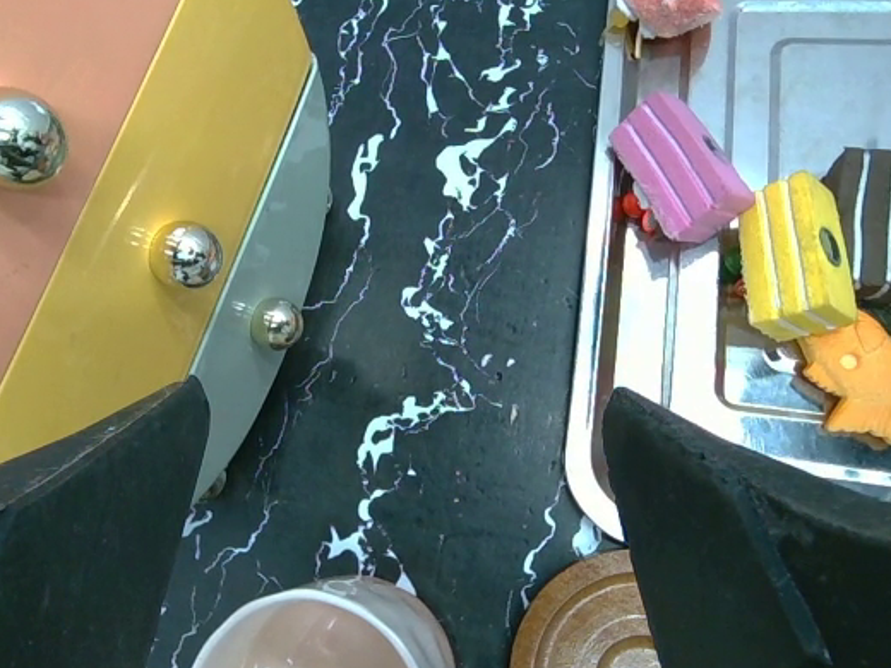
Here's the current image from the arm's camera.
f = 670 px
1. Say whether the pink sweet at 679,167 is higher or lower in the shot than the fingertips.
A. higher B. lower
A
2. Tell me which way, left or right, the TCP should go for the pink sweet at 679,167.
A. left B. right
B
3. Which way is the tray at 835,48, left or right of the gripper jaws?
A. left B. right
B
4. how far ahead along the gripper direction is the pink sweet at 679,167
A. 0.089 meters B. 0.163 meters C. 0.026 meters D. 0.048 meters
B
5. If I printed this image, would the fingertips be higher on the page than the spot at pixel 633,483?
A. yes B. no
A
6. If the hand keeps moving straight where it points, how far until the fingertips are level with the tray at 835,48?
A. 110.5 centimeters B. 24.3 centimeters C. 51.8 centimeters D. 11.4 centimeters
B
